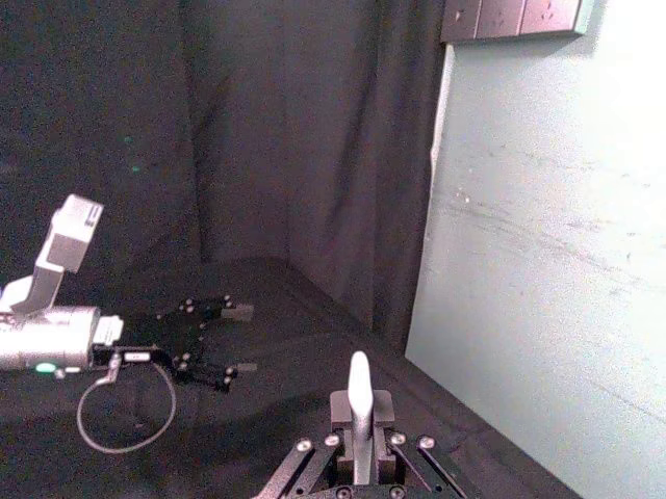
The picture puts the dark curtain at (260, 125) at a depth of 81.0 centimeters.
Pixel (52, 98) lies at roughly 66.2 centimeters from the camera.
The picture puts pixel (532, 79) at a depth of 69.6 centimeters.
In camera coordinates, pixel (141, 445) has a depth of 42.1 centimeters.
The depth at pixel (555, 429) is 74.1 centimeters.
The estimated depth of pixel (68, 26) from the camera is 63.5 centimeters.
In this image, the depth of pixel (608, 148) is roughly 61.5 centimeters.
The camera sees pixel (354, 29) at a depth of 78.3 centimeters.
